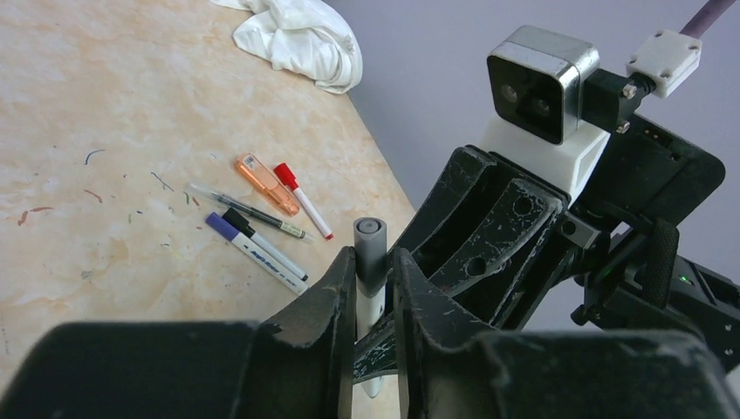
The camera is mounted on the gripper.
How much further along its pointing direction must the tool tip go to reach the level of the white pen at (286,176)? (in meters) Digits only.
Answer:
0.229
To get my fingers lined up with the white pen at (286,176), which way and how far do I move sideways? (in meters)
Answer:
left: 0.104
